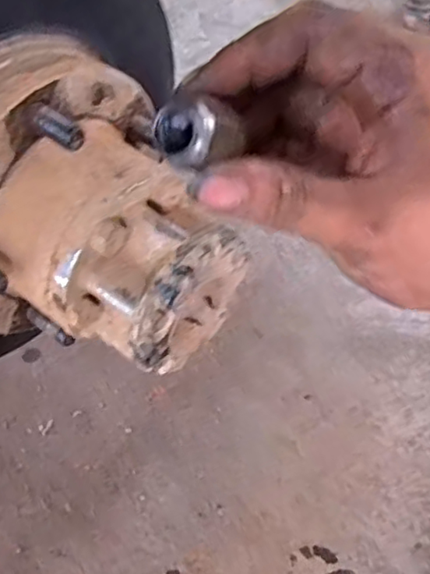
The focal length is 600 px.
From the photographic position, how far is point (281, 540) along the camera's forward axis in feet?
2.268

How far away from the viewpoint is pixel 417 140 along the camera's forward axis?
191mm

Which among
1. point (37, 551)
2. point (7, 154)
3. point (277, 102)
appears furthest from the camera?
point (37, 551)

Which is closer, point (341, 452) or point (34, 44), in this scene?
point (34, 44)

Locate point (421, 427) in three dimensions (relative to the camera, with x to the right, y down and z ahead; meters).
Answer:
(0.268, 0.184, 0.791)

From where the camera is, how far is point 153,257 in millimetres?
302

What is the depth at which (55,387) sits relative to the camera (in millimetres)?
813

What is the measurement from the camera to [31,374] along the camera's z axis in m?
0.824

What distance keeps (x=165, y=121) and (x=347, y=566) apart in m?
0.630

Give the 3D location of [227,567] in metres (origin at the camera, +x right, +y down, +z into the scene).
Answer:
(0.015, 0.321, 0.669)

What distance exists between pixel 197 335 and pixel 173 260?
6.7cm

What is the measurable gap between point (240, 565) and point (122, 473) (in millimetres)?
181

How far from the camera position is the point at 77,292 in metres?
0.307

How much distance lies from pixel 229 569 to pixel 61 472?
239 mm

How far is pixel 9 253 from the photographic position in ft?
1.035

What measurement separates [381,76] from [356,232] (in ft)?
0.152

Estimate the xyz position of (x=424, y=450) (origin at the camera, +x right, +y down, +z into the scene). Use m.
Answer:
(0.267, 0.209, 0.771)

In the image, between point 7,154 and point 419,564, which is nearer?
point 7,154

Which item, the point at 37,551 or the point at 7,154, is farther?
the point at 37,551

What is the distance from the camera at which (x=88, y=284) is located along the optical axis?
1.001 feet

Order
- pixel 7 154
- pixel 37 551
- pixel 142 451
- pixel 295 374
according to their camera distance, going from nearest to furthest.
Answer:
1. pixel 7 154
2. pixel 37 551
3. pixel 142 451
4. pixel 295 374

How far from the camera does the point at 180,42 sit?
1415mm

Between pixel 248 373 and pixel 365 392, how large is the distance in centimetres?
15.9
